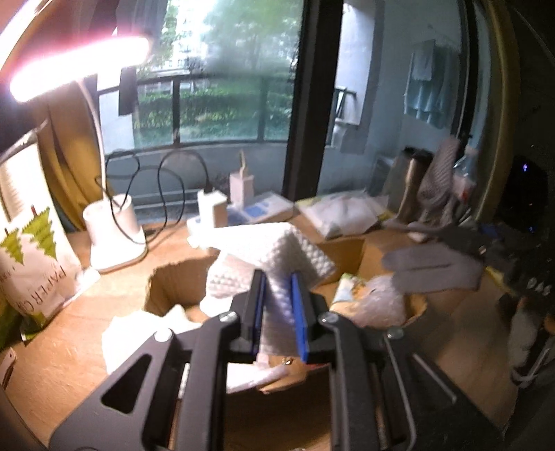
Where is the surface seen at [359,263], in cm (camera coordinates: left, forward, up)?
(-11.7, 27.5, -5.5)

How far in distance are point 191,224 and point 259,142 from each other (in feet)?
0.874

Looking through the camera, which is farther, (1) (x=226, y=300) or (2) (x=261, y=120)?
(2) (x=261, y=120)

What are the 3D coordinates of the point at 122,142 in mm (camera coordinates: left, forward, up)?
(320, 337, 171)

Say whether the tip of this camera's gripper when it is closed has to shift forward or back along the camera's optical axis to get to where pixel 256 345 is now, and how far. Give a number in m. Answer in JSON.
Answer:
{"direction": "back", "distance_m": 0.060}

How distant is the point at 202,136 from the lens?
0.415 m

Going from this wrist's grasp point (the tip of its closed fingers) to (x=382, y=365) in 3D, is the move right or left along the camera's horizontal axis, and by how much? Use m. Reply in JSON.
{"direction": "right", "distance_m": 0.039}

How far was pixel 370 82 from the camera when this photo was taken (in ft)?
5.383

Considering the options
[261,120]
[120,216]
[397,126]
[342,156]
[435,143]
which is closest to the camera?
[120,216]

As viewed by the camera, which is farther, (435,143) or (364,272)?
(435,143)

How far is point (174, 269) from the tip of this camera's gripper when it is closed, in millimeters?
122

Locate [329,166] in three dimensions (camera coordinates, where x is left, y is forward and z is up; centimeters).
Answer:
(-52.6, 196.9, 55.4)

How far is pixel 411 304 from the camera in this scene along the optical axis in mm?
182

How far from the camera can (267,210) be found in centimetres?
37.7

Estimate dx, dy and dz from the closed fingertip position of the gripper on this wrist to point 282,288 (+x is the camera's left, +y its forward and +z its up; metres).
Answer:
(-0.004, -0.017, -0.001)

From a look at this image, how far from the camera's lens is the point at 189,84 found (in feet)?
1.115

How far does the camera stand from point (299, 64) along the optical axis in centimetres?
37.7

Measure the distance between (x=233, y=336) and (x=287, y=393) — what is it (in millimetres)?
147

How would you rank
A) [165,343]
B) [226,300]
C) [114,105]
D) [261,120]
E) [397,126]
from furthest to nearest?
[397,126]
[261,120]
[114,105]
[226,300]
[165,343]

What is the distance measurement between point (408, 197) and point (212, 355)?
46.6 centimetres

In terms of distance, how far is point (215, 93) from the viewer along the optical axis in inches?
14.67

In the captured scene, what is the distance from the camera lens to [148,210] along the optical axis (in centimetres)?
36.6

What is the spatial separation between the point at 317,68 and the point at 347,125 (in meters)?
1.725

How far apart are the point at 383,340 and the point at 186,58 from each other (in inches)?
19.45

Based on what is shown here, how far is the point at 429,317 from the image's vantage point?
0.224 meters

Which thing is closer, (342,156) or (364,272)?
(364,272)

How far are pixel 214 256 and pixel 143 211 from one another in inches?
9.99
